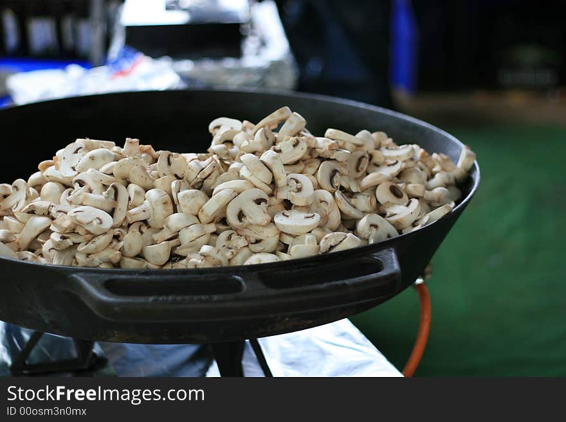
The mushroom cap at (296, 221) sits 900 mm from the camera.
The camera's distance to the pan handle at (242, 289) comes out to 782 mm.
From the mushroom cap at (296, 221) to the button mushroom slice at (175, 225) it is 111 mm.
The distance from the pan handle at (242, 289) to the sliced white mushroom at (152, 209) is 166 mm.
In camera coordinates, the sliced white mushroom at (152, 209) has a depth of 908 mm.
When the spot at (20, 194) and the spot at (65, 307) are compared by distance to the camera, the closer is the spot at (65, 307).
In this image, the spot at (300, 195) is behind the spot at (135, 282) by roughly 134 mm.
